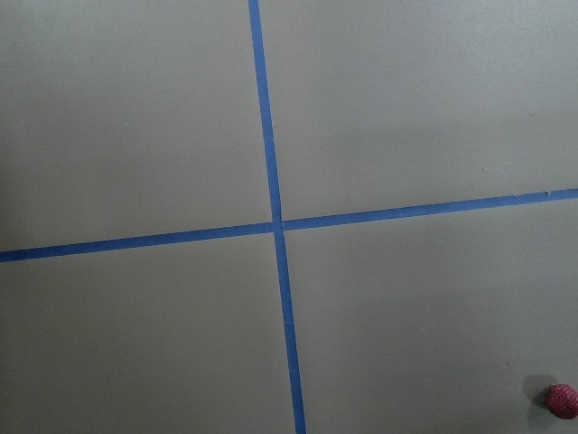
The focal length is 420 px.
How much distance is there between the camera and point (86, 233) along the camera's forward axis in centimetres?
39.7

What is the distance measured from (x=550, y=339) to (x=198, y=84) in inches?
16.53

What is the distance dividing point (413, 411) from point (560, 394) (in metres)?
0.136

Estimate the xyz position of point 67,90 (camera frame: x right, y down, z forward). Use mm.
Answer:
(-211, -122, 398)

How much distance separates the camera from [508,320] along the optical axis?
406 millimetres

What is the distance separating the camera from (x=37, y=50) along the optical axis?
39.8 cm

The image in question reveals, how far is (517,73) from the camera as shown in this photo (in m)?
0.409

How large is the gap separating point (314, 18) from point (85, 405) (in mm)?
428

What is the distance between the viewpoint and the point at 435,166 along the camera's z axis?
15.98 inches

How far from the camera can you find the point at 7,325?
0.394m

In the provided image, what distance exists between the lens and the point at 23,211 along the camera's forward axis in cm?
39.6

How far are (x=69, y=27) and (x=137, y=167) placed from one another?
0.149m

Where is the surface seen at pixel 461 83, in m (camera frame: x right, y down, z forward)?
(0.166, -0.132, 0.407)

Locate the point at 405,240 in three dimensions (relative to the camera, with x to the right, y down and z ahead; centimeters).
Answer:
(11.1, 2.0, 40.4)

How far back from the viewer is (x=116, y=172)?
398mm

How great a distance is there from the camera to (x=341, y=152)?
0.404 meters

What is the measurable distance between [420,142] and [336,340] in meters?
0.207

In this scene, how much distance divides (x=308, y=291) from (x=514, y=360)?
21.1 cm
